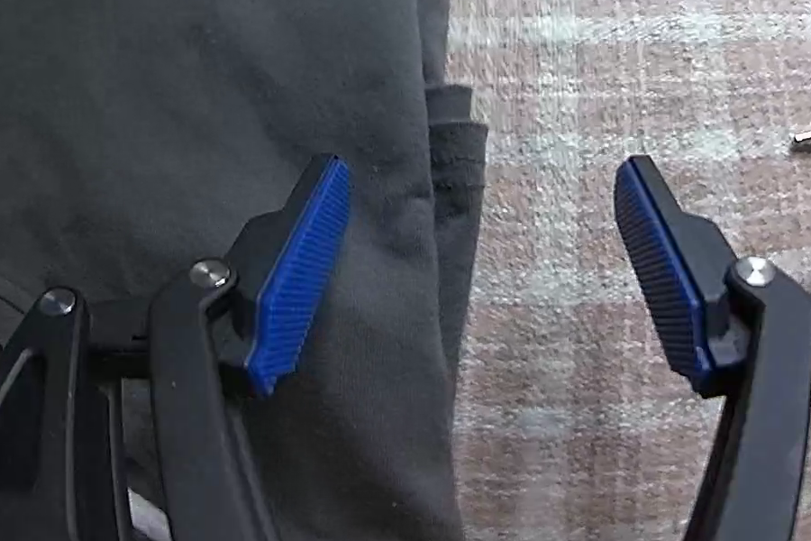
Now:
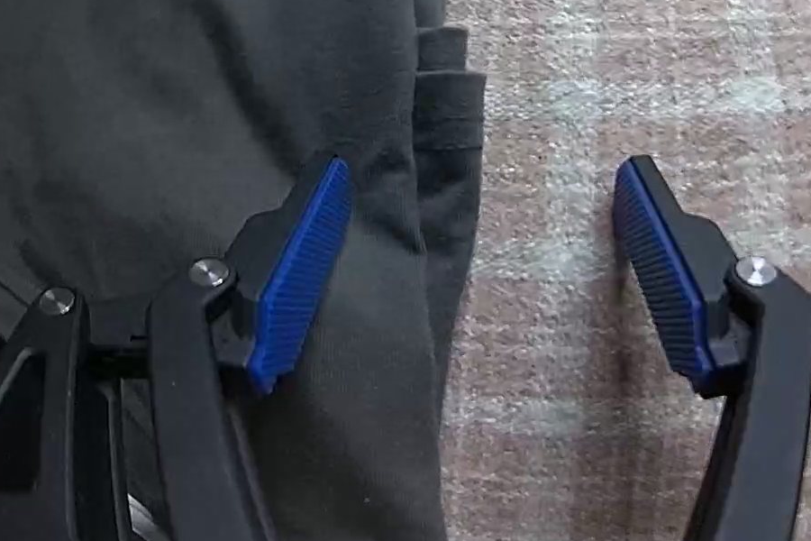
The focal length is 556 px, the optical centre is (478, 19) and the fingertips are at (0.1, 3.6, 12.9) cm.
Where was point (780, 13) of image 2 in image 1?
[737, 74]
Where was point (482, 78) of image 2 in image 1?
[485, 126]
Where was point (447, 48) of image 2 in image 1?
[453, 101]
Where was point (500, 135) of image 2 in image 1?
[494, 181]
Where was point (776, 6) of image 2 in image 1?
[733, 68]
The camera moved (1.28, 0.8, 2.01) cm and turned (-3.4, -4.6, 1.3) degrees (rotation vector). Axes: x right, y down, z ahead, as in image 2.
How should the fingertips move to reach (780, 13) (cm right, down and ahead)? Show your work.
Match in image 1: (737, 74)
Lens distortion: too large to triangulate
Depth by eye ≈ 14.0 cm
Right of the camera ≈ 8.5 cm
Down from the camera ≈ -0.2 cm
From the fingertips = (right, down, depth) - fingertips = (8.5, -0.2, 14.0) - (0.1, 3.6, 12.9) = (8.4, -3.8, 1.1) cm
Between the fingers? no
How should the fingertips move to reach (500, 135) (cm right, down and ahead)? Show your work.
Match in image 1: (494, 181)
Lens distortion: small
Without the rotation = (494, 181) rotated by (3.4, 4.6, -1.3) degrees = (542, 146)
Shift in x = 542 - 500 = 42 px
Pixels from centre = 542 - 478 = 64 px
Depth = (focal length · move right - pixels from centre · move ahead) / shift = (556 · 1.28 - 64 · 2.01) / 42 = (711.68 - 128.64) / 42 = 583.04 / 42 = 13.9 cm
Right of the camera = (x - centre x) · depth / focal length = (500 - 478) · 13.9 / 556 = 0.6 cm
Down from the camera = (y - centre y) · depth / focal length = (135 - 19) · 13.9 / 556 = 2.9 cm
From the fingertips = (right, down, depth) - fingertips = (0.6, 2.9, 13.9) - (0.1, 3.6, 12.9) = (0.5, -0.7, 1.0) cm
Between the fingers? maybe
